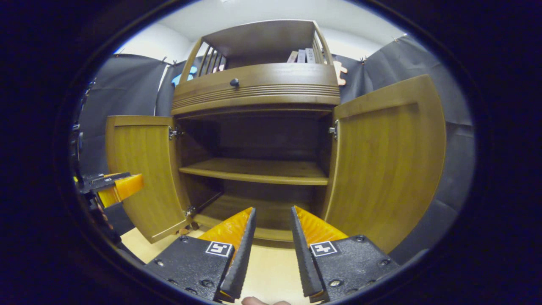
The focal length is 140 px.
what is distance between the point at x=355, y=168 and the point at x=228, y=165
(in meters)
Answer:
~0.434m
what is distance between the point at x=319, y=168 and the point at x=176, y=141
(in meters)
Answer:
~0.554m
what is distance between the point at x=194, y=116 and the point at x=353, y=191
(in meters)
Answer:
~0.526m
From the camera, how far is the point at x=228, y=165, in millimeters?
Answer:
~506mm
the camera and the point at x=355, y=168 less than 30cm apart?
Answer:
yep
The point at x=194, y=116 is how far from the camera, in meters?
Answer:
~0.407m
